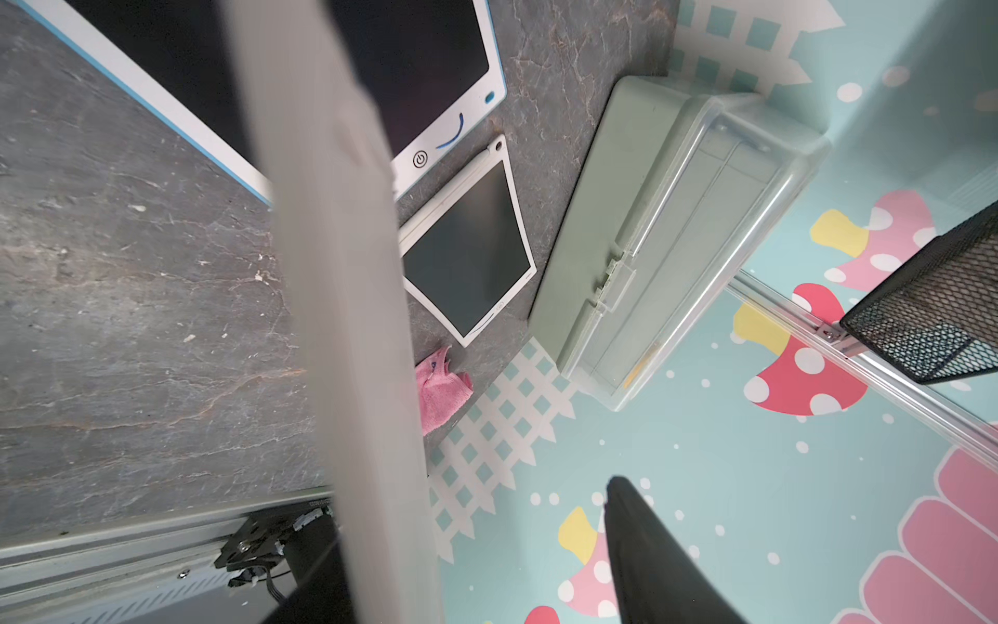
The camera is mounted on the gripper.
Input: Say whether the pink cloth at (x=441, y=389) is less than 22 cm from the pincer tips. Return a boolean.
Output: false
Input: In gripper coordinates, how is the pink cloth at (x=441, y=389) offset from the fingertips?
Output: 8.2 cm left, 22.5 cm down, 31.5 cm forward
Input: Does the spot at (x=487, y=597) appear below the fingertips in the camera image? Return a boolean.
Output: true
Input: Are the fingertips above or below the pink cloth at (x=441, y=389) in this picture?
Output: below
